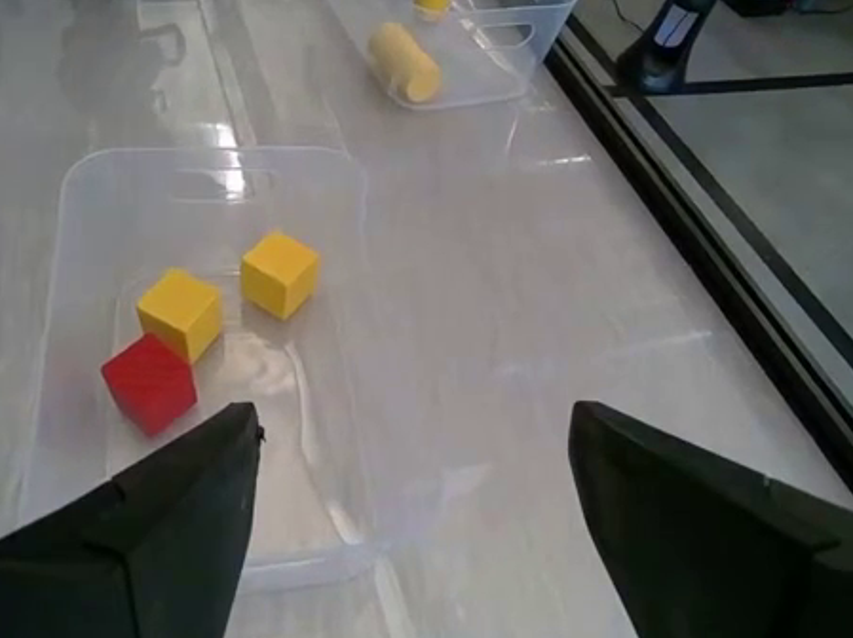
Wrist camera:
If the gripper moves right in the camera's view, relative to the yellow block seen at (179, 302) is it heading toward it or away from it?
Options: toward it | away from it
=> away from it
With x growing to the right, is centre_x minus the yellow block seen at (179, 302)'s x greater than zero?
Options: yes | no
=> yes
